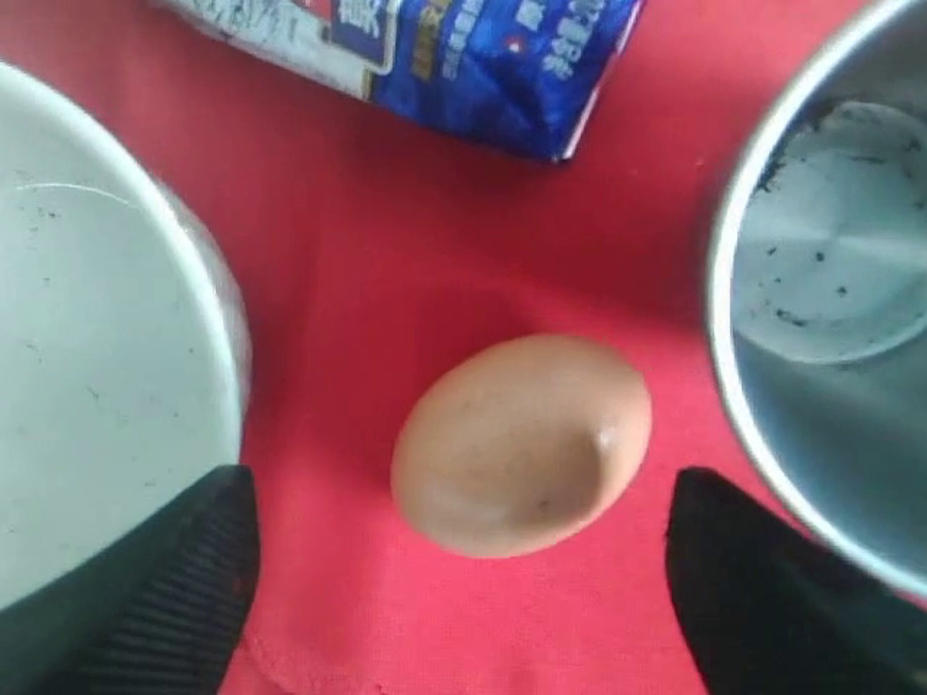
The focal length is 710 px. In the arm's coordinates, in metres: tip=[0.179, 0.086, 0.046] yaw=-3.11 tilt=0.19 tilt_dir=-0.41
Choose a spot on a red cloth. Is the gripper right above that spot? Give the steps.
Red cloth: at (435, 217)
Spot straight below the gripper: (484, 466)
Offset right in the picture: about -0.019 m
Offset up in the picture: about 0.043 m
Picture right, in the arm's axes = (cos(yaw), sin(yaw)) = (cos(-3.11), sin(-3.11)) = (-1.000, -0.032)
Picture up, in the arm's axes = (-sin(yaw), cos(yaw)) = (0.032, -1.000)
Move = offset right * picture right + offset up * picture up = -0.019 * (-1.000, -0.032) + 0.043 * (0.032, -1.000) = (0.020, -0.042) m
Goal = tip + move = (0.179, 0.086) + (0.020, -0.042) = (0.199, 0.044) m
Length of the move = sqrt(0.020^2 + (-0.042)^2) = 0.047 m
Lined up (within 0.02 m)? 0.047 >= 0.02, so no
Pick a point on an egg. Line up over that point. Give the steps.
Egg: at (522, 442)
Spot straight below the gripper: (484, 466)
Offset right in the picture: about 0.006 m
Offset up in the picture: about 0.006 m
Picture right, in the arm's axes = (cos(yaw), sin(yaw)) = (cos(-3.11), sin(-3.11)) = (-1.000, -0.032)
Picture up, in the arm's axes = (-sin(yaw), cos(yaw)) = (0.032, -1.000)
Move = offset right * picture right + offset up * picture up = 0.006 * (-1.000, -0.032) + 0.006 * (0.032, -1.000) = (-0.006, -0.006) m
Goal = tip + move = (0.179, 0.086) + (-0.006, -0.006) = (0.173, 0.080) m
Length of the move = sqrt((-0.006)^2 + (-0.006)^2) = 0.008 m
Already lined up (within 0.02 m)? 0.008 < 0.02, so yes
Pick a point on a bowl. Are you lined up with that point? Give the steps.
Bowl: at (87, 362)
Spot straight below the gripper: (484, 466)
Offset right in the picture: about -0.107 m
Offset up in the picture: about 0.003 m
Picture right, in the arm's axes = (cos(yaw), sin(yaw)) = (cos(-3.11), sin(-3.11)) = (-1.000, -0.032)
Picture up, in the arm's axes = (-sin(yaw), cos(yaw)) = (0.032, -1.000)
Move = offset right * picture right + offset up * picture up = -0.107 * (-1.000, -0.032) + 0.003 * (0.032, -1.000) = (0.107, 0.000) m
Goal = tip + move = (0.179, 0.086) + (0.107, 0.000) = (0.286, 0.086) m
Length of the move = sqrt(0.107^2 + 0.000^2) = 0.107 m
Lined up (within 0.02 m)? 0.107 >= 0.02, so no
